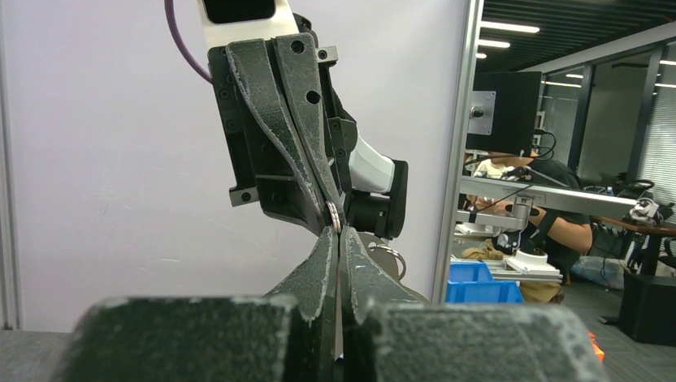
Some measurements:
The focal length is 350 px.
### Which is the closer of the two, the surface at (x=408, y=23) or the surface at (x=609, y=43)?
surface at (x=408, y=23)

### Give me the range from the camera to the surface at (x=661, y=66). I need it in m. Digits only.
3.73

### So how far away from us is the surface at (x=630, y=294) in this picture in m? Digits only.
2.55

